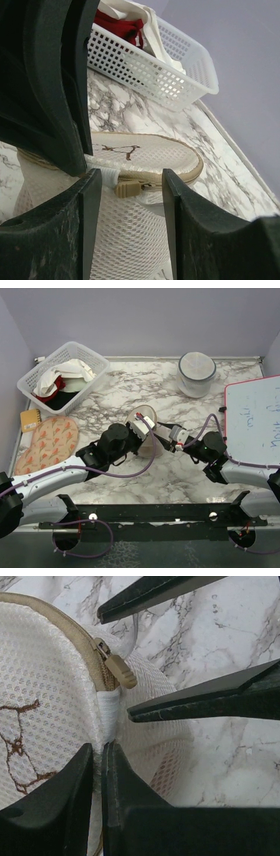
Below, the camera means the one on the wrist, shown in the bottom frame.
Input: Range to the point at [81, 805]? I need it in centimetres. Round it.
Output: 8 cm
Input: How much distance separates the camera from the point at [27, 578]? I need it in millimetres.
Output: 381 mm
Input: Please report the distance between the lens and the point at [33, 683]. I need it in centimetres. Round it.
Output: 16 cm
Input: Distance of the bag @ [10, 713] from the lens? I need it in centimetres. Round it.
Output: 17 cm
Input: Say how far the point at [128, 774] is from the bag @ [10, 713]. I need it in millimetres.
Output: 97 mm
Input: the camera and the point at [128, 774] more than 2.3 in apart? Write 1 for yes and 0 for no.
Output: 1
